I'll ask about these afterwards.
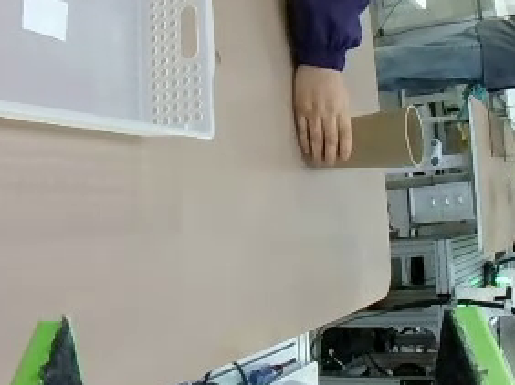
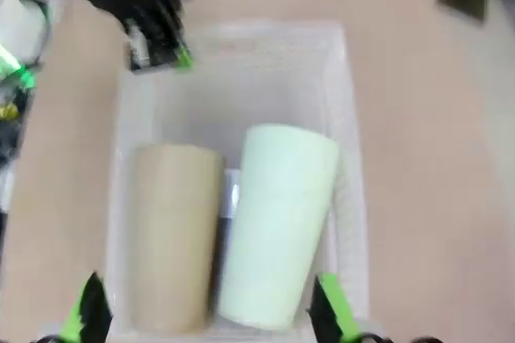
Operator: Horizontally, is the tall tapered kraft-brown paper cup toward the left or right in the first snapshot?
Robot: right
